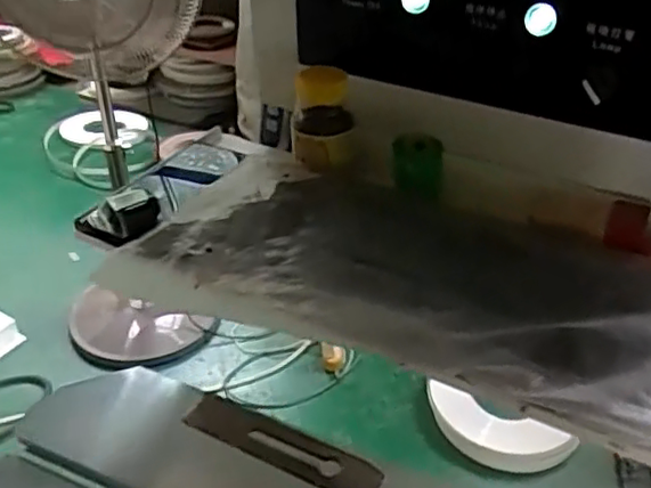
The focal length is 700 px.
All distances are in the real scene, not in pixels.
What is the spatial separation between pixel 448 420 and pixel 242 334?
2.202 feet

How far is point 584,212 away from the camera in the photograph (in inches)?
22.29

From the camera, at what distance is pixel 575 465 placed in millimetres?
1726

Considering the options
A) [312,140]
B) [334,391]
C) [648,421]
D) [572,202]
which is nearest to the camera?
[648,421]

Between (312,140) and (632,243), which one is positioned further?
(312,140)

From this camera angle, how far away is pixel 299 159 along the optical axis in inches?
25.88

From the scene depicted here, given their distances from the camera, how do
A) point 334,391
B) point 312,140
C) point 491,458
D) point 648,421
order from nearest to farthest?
point 648,421
point 312,140
point 491,458
point 334,391

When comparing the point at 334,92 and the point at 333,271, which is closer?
the point at 333,271

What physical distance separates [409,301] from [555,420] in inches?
5.12

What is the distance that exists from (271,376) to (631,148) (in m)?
1.60

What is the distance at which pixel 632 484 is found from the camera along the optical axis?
170.4 cm

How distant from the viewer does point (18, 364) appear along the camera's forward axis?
2097mm

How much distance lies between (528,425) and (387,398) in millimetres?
405

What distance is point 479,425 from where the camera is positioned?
1769 mm

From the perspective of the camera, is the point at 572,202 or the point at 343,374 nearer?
the point at 572,202

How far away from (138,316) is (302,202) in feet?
5.27

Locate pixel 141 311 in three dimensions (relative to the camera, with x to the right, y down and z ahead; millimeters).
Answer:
(-543, 201, 2095)

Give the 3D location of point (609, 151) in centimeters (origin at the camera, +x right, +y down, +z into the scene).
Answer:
(23.3, -7.6, 56.2)

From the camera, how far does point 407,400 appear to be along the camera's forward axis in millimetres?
1949

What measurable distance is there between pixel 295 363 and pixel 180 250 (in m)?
1.52

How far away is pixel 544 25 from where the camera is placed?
55.1 centimetres

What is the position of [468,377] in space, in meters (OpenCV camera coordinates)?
(0.092, 0.086, 0.446)

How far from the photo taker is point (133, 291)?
545 millimetres
